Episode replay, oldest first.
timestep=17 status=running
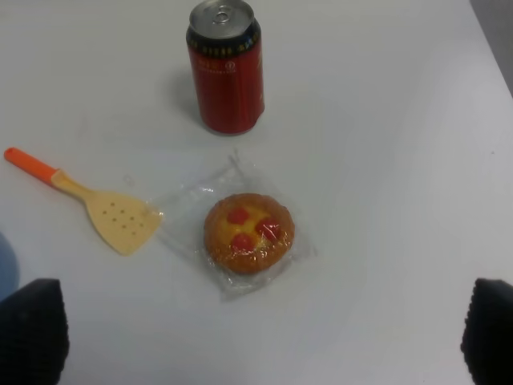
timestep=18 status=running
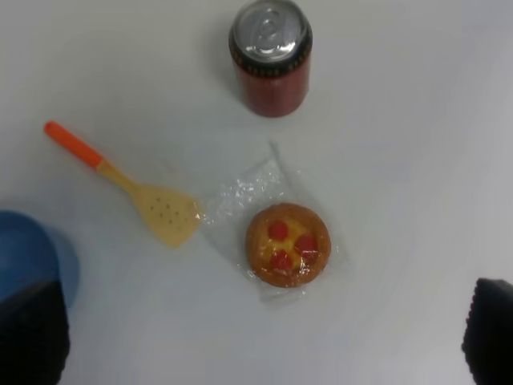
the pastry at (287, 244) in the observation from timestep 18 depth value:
411 millimetres.
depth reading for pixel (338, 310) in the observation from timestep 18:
429 millimetres.
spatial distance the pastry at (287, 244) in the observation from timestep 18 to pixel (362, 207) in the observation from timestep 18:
83 millimetres.
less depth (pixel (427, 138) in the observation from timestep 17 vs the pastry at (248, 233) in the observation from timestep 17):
The pastry at (248, 233) in the observation from timestep 17.
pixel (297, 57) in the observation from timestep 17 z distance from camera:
558 millimetres.
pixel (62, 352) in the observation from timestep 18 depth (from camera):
118 millimetres.
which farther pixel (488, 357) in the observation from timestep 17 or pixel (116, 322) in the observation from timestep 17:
Pixel (116, 322) in the observation from timestep 17.
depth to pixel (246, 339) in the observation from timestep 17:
368 millimetres.
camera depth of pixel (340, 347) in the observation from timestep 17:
363 millimetres.
